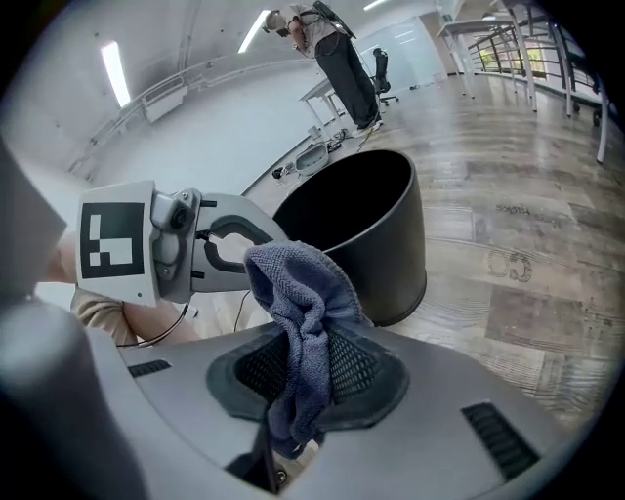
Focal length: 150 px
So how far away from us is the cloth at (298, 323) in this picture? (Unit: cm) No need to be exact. Roughly 9 cm.
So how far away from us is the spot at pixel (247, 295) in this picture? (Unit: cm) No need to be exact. Roughly 60 cm.
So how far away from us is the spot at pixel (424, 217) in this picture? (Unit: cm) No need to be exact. Roughly 35 cm.
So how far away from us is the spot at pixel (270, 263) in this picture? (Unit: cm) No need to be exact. Roughly 9 cm.
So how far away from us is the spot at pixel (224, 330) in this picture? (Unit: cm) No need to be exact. Roughly 55 cm.
